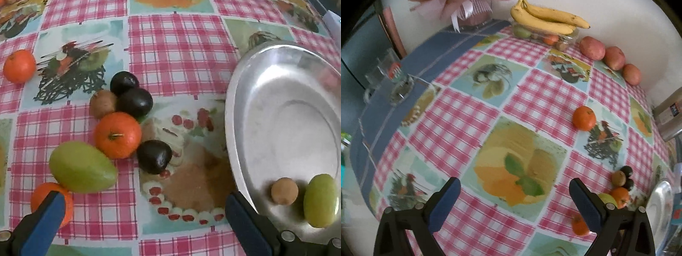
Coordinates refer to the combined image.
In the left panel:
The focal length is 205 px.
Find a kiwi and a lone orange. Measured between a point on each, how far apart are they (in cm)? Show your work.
Kiwi: pixel (103, 104), depth ≈ 16.1 cm
Lone orange: pixel (19, 66), depth ≈ 17.6 cm
Offset across the image ≈ 10.8 cm
Depth offset = 17.6 - 16.1 = 1.5 cm
Total distance = √(offset across the image² + depth offset²) = √(10.8² + 1.5²) = 10.9 cm
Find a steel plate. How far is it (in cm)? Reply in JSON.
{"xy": [271, 73], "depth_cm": 18.5}
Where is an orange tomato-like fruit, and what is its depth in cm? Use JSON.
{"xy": [117, 135], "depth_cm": 14.2}
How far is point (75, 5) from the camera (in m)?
0.24
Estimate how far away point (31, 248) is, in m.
0.07
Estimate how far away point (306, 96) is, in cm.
18.2
